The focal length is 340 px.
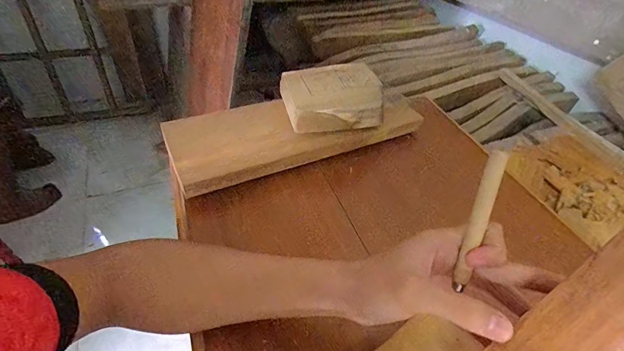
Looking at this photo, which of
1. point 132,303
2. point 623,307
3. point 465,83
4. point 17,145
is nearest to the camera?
point 623,307

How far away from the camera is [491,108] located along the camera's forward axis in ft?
2.92

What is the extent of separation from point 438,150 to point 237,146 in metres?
0.32

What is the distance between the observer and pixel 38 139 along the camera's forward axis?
434mm

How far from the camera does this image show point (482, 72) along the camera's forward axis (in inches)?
38.28

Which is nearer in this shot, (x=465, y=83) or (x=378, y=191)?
(x=378, y=191)

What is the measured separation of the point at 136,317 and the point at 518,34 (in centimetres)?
123.1

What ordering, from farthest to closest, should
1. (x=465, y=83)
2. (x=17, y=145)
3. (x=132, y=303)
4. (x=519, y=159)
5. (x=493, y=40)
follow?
1. (x=493, y=40)
2. (x=465, y=83)
3. (x=519, y=159)
4. (x=17, y=145)
5. (x=132, y=303)

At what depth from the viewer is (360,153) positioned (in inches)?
20.85

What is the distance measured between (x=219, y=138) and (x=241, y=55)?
170 millimetres

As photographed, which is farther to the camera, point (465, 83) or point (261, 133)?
point (465, 83)

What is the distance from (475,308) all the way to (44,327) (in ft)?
0.97

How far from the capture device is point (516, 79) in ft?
3.10

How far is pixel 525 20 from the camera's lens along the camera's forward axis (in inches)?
39.69

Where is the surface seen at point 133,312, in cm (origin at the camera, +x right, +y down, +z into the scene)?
(-16.0, 12.3, 30.6)

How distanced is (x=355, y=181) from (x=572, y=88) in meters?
0.86

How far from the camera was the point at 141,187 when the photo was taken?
0.57m

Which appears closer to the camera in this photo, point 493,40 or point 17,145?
point 17,145

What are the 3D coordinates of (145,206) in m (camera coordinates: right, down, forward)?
(-0.295, 0.055, 0.602)

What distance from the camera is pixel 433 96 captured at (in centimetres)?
95.1

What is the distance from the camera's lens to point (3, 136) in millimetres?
423

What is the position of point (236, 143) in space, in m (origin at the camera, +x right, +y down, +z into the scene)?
(-0.105, -0.044, 0.471)

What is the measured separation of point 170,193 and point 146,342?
0.58m
